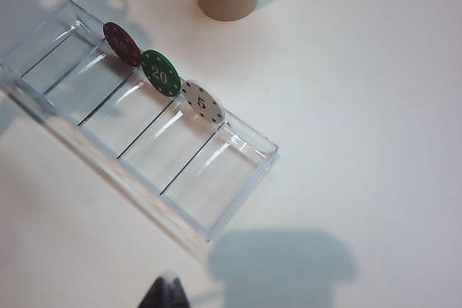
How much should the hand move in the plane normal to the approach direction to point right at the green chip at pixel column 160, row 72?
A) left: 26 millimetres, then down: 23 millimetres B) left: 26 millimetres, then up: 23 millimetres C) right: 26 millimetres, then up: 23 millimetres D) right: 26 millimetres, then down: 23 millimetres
A) left: 26 millimetres, then down: 23 millimetres
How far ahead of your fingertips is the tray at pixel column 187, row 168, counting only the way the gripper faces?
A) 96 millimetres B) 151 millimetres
B) 151 millimetres
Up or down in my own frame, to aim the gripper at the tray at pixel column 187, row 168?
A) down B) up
A) down
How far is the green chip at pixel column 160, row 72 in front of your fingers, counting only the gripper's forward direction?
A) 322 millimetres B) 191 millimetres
B) 191 millimetres
